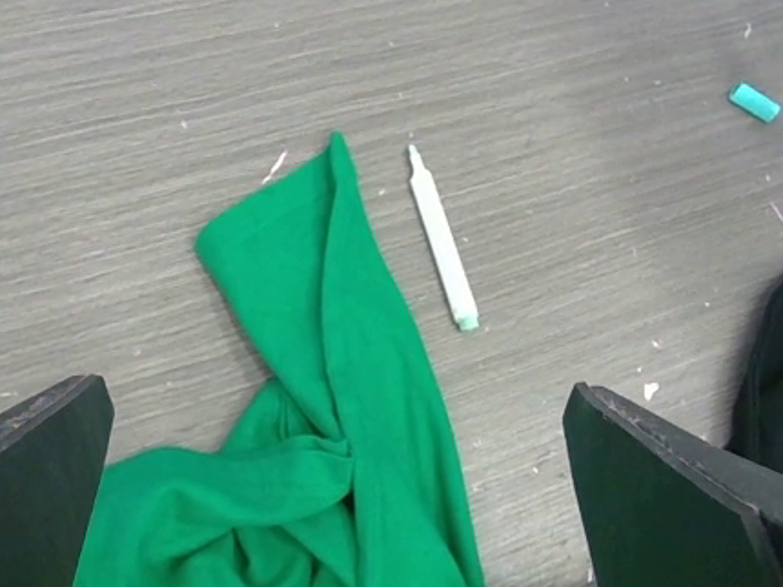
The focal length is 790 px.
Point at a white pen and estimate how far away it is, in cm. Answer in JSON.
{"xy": [423, 188], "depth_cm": 44.2}
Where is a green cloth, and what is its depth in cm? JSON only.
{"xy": [279, 586], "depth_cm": 33.4}
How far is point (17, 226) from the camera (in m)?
0.402
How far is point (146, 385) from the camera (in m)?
0.387
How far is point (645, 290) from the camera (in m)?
0.450
